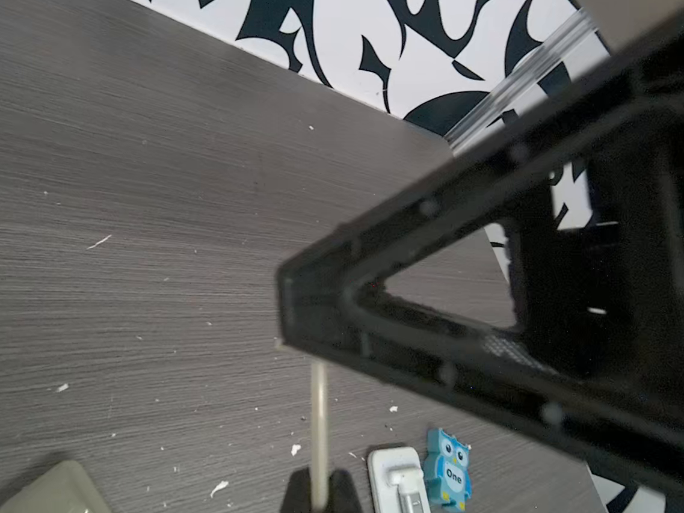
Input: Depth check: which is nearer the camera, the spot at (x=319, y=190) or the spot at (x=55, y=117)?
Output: The spot at (x=55, y=117)
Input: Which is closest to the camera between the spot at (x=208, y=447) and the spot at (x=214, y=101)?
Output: The spot at (x=208, y=447)
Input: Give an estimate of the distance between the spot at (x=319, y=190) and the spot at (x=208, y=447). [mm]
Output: 338 millimetres
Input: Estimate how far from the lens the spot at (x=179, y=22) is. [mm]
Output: 537 millimetres
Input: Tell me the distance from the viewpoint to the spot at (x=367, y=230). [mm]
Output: 74 millimetres
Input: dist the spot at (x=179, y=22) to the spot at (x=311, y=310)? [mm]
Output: 592 millimetres
